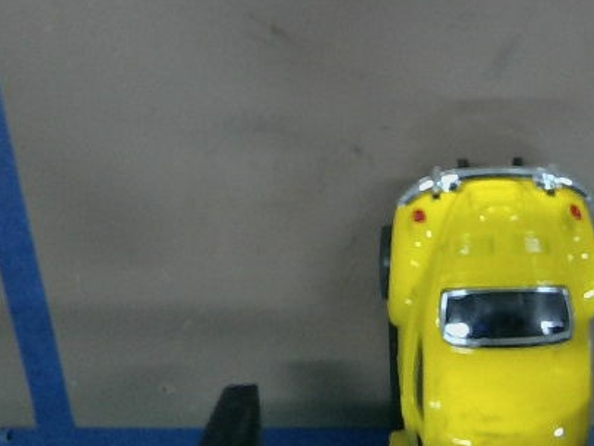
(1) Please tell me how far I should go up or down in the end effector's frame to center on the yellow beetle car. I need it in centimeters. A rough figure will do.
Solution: From the hand camera's perspective, the yellow beetle car is offset from the gripper centerline by 4 cm up.
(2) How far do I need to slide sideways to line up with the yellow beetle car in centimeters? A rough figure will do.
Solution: The lateral shift required before the jaws line up with the yellow beetle car is 1 cm right.
